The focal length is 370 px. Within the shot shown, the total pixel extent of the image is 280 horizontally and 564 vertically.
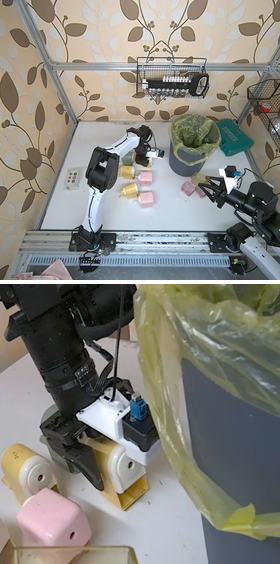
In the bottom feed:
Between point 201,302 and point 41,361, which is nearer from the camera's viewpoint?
point 201,302

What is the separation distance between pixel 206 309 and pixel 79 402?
10.01 inches

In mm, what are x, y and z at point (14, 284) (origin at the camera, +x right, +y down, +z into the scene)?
(-112, -114, 321)

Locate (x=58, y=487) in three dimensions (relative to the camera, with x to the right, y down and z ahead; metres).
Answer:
(-0.119, 0.086, 0.513)

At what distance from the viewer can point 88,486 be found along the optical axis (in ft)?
1.66

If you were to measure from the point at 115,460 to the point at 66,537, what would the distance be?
103 millimetres

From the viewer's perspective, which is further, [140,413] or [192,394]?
[140,413]

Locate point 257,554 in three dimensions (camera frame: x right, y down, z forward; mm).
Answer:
(73, 80, 247)

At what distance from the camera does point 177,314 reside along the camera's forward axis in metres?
0.18

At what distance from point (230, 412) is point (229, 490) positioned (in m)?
0.05

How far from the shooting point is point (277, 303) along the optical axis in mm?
310

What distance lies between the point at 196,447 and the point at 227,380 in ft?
0.22

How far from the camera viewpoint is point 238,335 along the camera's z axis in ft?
0.51

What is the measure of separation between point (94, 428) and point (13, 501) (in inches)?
7.14

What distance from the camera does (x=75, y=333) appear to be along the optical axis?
37.3 cm

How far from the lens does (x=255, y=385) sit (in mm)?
167

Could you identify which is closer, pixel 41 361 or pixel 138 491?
pixel 41 361

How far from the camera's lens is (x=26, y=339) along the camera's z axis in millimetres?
359

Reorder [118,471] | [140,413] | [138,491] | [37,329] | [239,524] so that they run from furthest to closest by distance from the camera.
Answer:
[138,491], [118,471], [140,413], [37,329], [239,524]

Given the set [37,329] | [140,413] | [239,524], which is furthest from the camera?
[140,413]

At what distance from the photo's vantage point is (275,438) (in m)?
0.18

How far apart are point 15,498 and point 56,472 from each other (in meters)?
0.07

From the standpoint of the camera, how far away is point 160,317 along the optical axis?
20.0 centimetres
